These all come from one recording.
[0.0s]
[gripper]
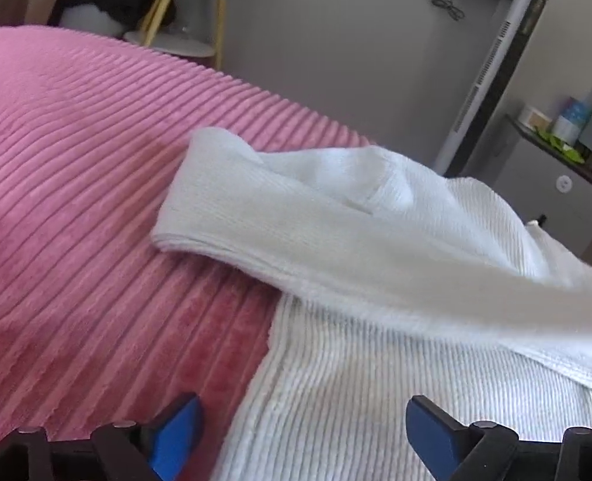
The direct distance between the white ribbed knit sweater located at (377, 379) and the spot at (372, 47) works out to 168.0 centimetres.
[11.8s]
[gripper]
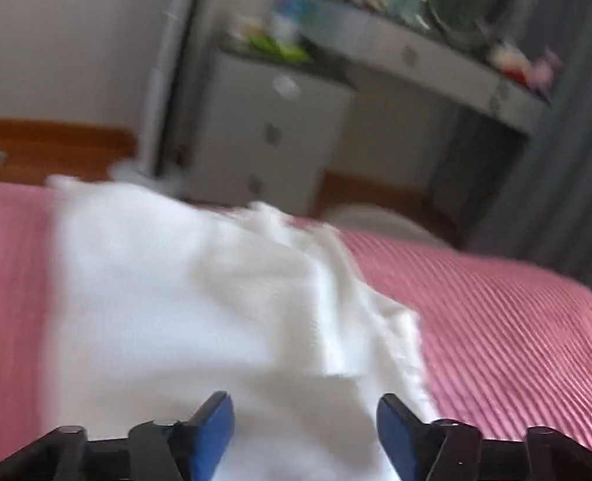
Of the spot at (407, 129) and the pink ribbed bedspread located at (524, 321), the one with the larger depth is the spot at (407, 129).
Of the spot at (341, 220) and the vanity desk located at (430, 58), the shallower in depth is the vanity desk located at (430, 58).
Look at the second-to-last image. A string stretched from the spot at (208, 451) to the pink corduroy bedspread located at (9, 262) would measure 13.3 centimetres.
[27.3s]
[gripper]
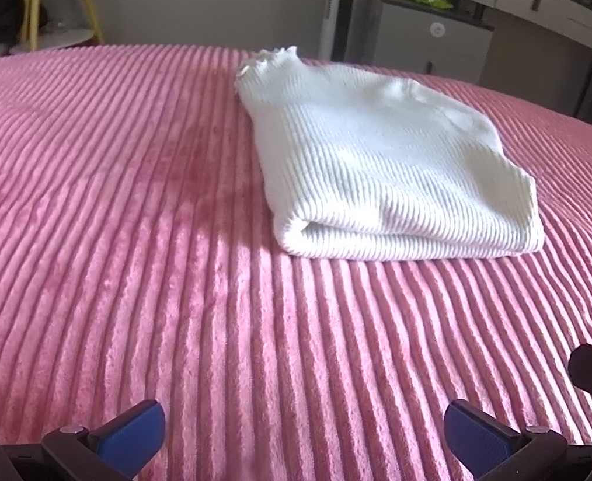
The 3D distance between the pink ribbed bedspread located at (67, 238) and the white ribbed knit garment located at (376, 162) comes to 19.2 centimetres.
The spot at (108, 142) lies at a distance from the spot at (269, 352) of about 26.1 centimetres.
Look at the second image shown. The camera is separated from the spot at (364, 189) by 187.3 centimetres.
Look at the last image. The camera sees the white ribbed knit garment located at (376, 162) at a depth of 22.2 centimetres.
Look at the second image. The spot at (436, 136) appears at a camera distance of 180.4 centimetres.
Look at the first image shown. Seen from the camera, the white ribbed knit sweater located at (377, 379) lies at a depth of 18.9 centimetres.
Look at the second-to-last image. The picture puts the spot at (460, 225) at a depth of 183.0 centimetres.
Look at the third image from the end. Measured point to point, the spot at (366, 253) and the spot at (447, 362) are 7.3 centimetres apart.
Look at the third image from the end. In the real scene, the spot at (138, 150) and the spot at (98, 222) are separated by 10.2 centimetres, point to point.
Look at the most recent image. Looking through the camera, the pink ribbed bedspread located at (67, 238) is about 24.9 centimetres away.
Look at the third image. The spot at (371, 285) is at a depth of 22.6 centimetres.
